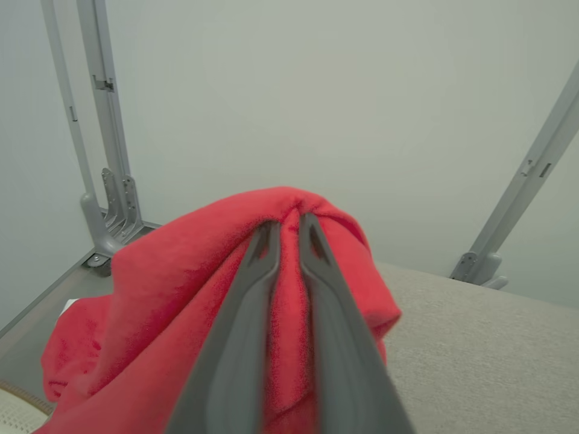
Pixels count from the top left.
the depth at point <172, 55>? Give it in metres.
0.620 m
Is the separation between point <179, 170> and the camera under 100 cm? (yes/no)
yes
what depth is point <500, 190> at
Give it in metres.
0.660 m
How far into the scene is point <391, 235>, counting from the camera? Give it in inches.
30.7 in
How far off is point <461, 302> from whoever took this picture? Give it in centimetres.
44.6 cm
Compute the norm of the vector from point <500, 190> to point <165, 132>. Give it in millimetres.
811 mm
